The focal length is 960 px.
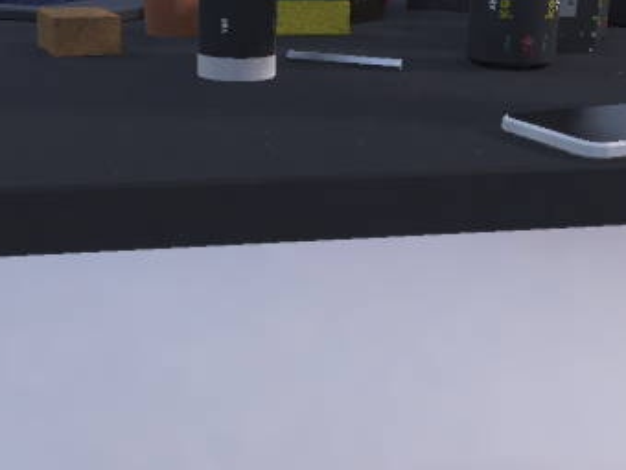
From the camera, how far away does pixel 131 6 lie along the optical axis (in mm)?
947

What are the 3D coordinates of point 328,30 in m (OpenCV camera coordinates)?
(0.013, -0.182, 0.850)

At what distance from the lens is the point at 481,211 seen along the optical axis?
43.9cm

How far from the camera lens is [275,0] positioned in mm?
625

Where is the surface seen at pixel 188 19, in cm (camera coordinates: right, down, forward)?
(-10.9, -18.8, 82.3)

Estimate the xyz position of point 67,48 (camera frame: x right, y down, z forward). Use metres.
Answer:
(-0.184, -0.139, 0.697)

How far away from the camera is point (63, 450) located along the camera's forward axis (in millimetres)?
1763

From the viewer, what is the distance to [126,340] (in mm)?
2213

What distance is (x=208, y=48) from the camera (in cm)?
62.2

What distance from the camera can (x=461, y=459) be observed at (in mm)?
1829

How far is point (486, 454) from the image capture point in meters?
1.853

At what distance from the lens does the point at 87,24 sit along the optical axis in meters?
0.698
